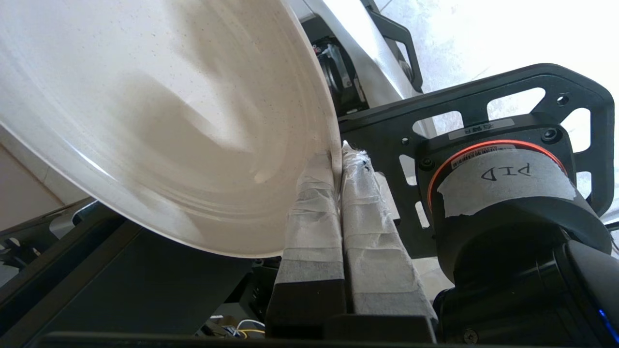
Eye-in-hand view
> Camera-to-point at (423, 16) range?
88.8 centimeters
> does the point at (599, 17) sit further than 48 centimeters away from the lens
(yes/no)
Yes
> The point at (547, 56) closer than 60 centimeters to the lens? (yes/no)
No
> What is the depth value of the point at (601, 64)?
86.4 centimeters
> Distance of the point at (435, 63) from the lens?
95.5 centimeters
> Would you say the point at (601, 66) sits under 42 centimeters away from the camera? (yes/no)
No
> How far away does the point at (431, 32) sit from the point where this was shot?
90.7 centimeters
